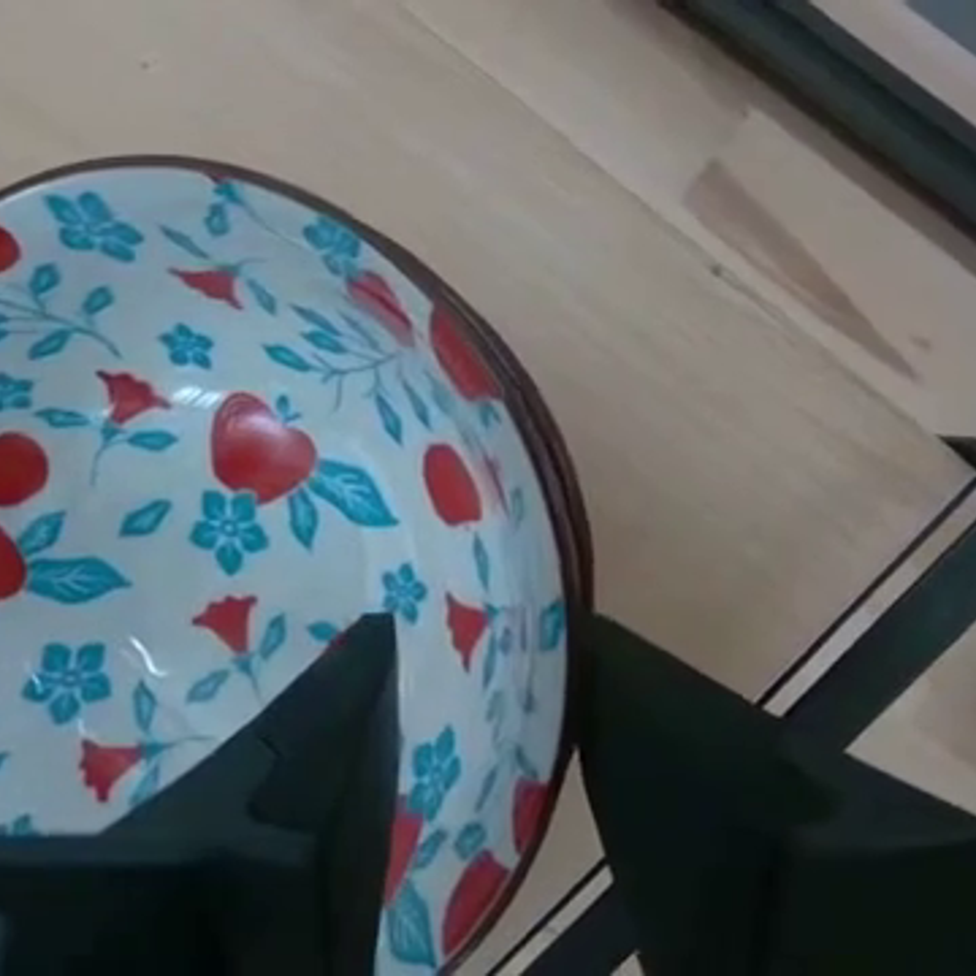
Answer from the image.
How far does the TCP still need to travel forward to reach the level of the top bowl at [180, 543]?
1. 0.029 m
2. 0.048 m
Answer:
2
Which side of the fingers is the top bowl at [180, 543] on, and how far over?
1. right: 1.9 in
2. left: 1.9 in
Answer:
2
